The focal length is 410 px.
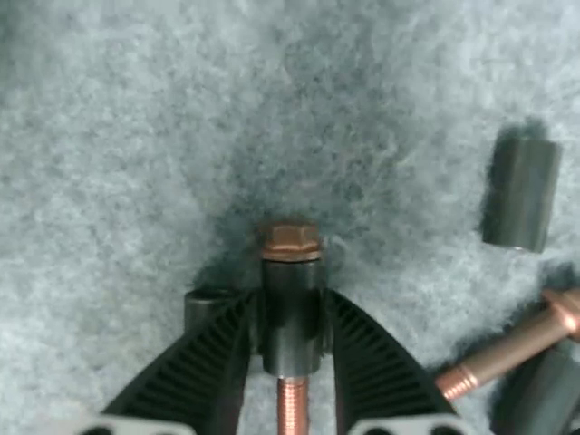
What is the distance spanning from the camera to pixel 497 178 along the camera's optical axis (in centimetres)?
12.1

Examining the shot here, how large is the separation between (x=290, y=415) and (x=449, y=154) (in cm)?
8.7

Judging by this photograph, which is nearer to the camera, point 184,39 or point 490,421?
point 184,39

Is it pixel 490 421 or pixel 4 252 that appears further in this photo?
pixel 490 421

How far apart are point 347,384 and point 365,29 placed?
3.57 inches

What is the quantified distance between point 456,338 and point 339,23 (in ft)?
0.325

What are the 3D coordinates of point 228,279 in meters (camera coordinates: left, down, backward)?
(0.021, 0.018, -0.120)

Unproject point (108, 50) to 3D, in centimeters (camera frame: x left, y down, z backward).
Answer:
(5.0, -4.4, -10.7)

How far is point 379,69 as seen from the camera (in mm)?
113

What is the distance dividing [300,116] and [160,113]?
0.038 meters

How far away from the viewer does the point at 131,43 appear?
0.352 ft

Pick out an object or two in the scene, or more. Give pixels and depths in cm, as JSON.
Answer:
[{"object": "dark sleeve", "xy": [292, 314], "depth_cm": 10.9}, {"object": "loose sleeve", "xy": [520, 191], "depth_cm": 12.0}, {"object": "loose bolt", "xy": [507, 348], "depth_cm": 12.6}]

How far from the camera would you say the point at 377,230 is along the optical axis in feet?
0.395

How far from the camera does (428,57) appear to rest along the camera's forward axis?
0.114m

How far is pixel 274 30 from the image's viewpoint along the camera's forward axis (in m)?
0.110

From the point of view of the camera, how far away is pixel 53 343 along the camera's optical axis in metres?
0.119

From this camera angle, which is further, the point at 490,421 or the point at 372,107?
the point at 490,421

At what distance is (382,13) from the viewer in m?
0.111
